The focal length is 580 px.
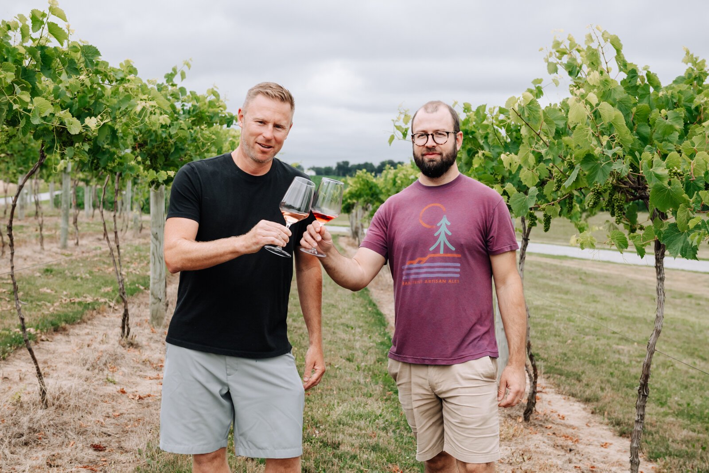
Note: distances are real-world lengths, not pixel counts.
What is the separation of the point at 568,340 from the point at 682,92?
728 cm

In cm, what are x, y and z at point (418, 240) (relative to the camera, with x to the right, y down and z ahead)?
(32, 2, 288)

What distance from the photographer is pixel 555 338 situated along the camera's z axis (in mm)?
10930

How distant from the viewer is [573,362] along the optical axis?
9.00 m

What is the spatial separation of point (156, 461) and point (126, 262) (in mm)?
11558

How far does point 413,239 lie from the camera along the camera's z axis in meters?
2.89

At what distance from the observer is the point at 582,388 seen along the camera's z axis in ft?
24.6

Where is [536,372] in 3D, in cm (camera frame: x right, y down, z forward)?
(186, 139, 590)

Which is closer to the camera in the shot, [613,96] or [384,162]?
[613,96]

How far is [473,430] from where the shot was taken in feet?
9.00

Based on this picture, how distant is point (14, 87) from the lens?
4.25 m

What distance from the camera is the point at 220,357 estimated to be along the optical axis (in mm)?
2557

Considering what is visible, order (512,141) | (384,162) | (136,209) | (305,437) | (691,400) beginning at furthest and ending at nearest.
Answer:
1. (384,162)
2. (136,209)
3. (691,400)
4. (512,141)
5. (305,437)

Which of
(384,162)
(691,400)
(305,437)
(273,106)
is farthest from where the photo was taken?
(384,162)

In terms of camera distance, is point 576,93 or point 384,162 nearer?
point 576,93

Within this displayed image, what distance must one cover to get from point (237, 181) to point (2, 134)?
3.83 meters

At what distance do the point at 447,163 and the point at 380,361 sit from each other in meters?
5.49

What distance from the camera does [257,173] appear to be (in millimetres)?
2645

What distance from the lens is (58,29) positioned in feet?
14.0

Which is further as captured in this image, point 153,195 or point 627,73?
point 153,195

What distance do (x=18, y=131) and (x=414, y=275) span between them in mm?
4226

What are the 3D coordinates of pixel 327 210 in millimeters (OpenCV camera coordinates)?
(-116, -110, 2465)

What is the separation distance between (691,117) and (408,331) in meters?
3.17
